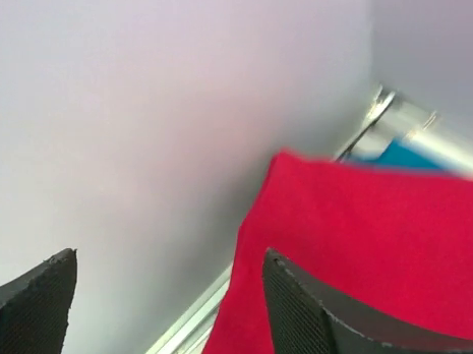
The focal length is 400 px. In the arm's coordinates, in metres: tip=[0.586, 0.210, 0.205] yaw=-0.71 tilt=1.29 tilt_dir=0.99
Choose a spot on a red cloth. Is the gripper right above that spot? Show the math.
Red cloth: pixel (412, 244)
Spot straight below the gripper: (254, 322)
Error right in the picture ~ 0.100 m
Error up in the picture ~ 0.046 m
Picture right, in the arm's axes = (cos(yaw), sin(yaw)) = (cos(-0.71), sin(-0.71)) = (0.758, -0.652)
Picture up, in the arm's axes = (-sin(yaw), cos(yaw)) = (0.652, 0.758)
Move = error right * picture right + error up * picture up = 0.100 * (0.758, -0.652) + 0.046 * (0.652, 0.758) = (0.106, -0.030) m
Goal = tip + move = (0.586, 0.210) + (0.106, -0.030) = (0.692, 0.180) m
Length of the move = sqrt(0.106**2 + (-0.030)**2) = 0.110 m
Lined up (within 0.02 m)? 0.110 >= 0.02, so no
